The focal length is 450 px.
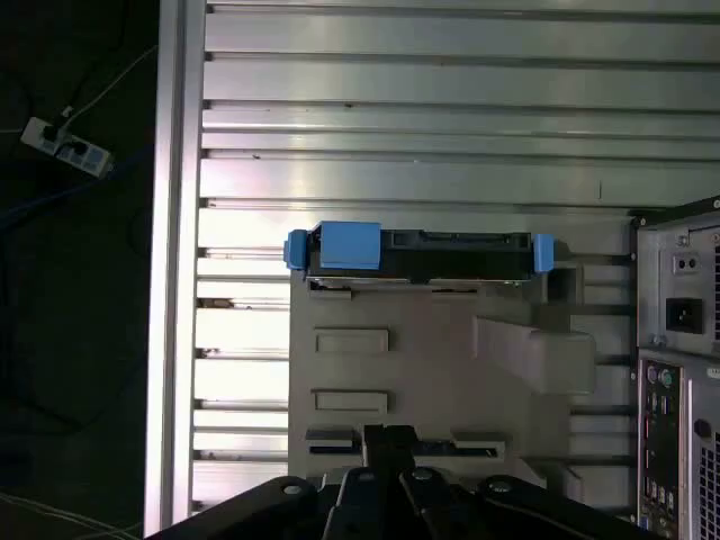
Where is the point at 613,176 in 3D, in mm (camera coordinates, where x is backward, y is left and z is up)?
(-356, -206, 80)

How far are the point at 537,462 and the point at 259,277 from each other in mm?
259

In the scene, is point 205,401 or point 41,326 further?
point 41,326

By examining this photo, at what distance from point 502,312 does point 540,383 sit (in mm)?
139

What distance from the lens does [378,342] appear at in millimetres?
336

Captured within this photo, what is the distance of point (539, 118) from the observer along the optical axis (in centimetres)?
35.8

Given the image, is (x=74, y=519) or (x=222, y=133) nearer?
(x=222, y=133)

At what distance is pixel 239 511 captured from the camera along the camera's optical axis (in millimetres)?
95

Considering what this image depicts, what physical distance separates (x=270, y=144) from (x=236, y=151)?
0.094 ft

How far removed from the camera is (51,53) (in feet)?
3.936

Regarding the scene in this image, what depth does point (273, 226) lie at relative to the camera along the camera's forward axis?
35.7cm

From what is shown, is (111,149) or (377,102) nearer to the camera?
(377,102)

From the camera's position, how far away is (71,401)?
1.165m

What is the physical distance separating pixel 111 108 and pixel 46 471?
980 mm

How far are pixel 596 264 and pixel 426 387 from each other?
0.549 feet

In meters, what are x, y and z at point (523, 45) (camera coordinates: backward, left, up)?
(-0.359, -0.135, 0.186)

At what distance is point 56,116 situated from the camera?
1.191m

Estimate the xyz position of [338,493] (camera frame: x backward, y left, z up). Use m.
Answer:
(-0.111, 0.005, -0.055)

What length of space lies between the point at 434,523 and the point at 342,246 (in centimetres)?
12.5

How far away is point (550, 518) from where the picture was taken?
0.096m

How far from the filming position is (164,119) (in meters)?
0.356
